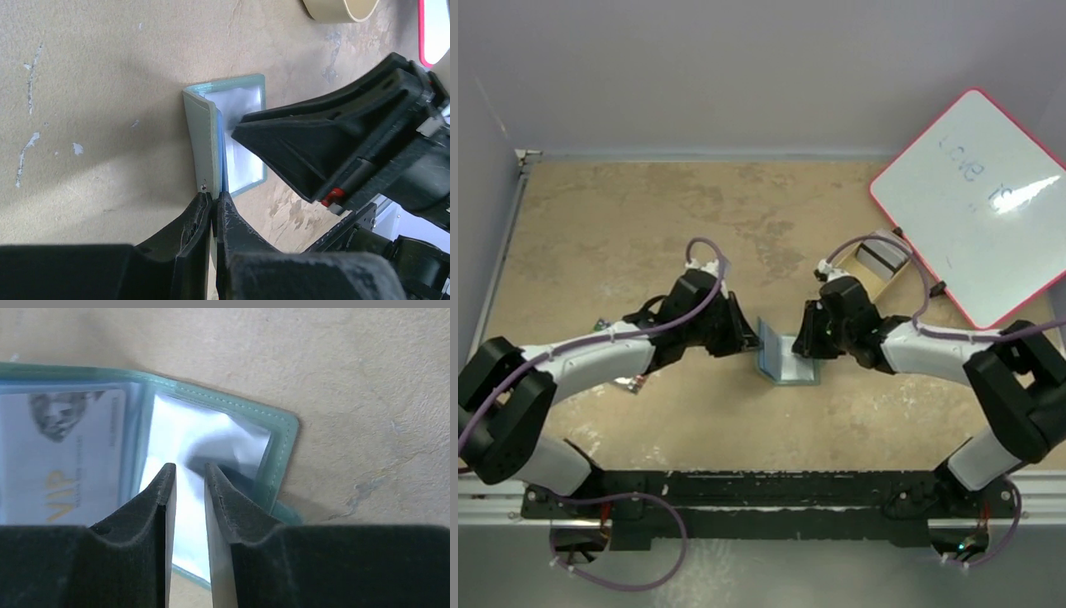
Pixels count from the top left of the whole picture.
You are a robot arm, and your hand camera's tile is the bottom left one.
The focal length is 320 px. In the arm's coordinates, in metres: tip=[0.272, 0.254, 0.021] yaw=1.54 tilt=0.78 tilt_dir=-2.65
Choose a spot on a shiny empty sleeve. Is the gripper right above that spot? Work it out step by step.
Shiny empty sleeve: at (209, 439)
Where the gripper would land: (198, 463)
Error right in the image ≈ 0.007 m
Error up in the image ≈ 0.013 m
Image right, in the arm's axes = (cos(yaw), sin(yaw)) = (cos(1.54), sin(1.54)) = (0.031, 1.000)
Image up, in the arm's axes = (-sin(yaw), cos(yaw)) = (-1.000, 0.031)
Move = error right × image right + error up × image up = 0.007 × (0.031, 1.000) + 0.013 × (-1.000, 0.031) = (-0.013, 0.007) m
Goal = tip + move = (0.272, 0.254) + (-0.013, 0.007) = (0.259, 0.261) m
Distance to move = √((-0.013)² + 0.007²) = 0.015 m
Lined up (within 0.02 m)? 0.015 < 0.02, so yes
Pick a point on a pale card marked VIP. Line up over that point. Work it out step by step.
Pale card marked VIP: at (59, 447)
Where the gripper would land: (198, 463)
Error right in the image ≈ -0.045 m
Error up in the image ≈ 0.014 m
Image right, in the arm's axes = (cos(yaw), sin(yaw)) = (cos(1.54), sin(1.54)) = (0.031, 1.000)
Image up, in the arm's axes = (-sin(yaw), cos(yaw)) = (-1.000, 0.031)
Move = error right × image right + error up × image up = -0.045 × (0.031, 1.000) + 0.014 × (-1.000, 0.031) = (-0.015, -0.045) m
Goal = tip + move = (0.272, 0.254) + (-0.015, -0.045) = (0.257, 0.209) m
Distance to move = √((-0.015)² + (-0.045)²) = 0.047 m
Already lined up (within 0.02 m)? 0.047 ≥ 0.02, so no
